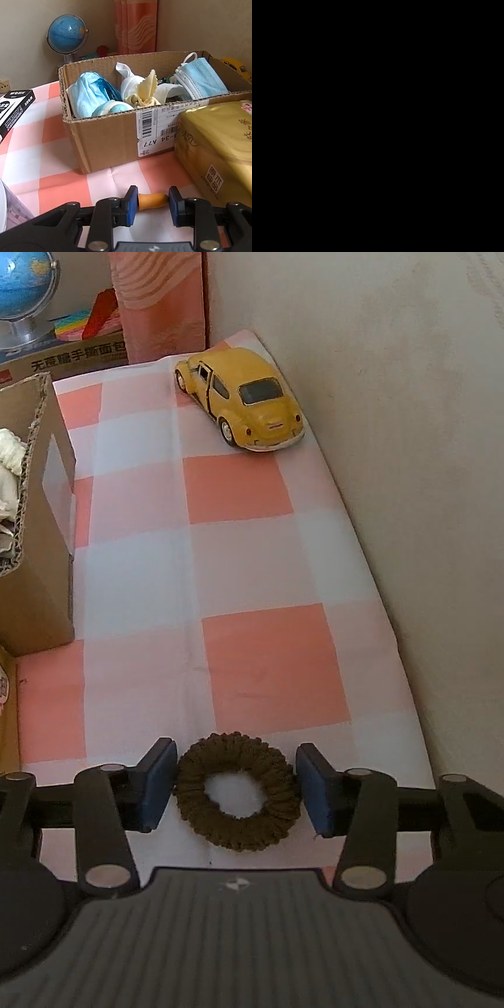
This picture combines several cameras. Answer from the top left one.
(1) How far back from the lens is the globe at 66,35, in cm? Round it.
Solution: 84
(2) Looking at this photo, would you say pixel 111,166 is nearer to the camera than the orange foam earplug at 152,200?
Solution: no
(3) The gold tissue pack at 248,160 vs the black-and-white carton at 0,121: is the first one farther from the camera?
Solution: no
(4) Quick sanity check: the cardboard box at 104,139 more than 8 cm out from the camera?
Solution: yes
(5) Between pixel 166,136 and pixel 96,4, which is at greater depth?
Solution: pixel 96,4
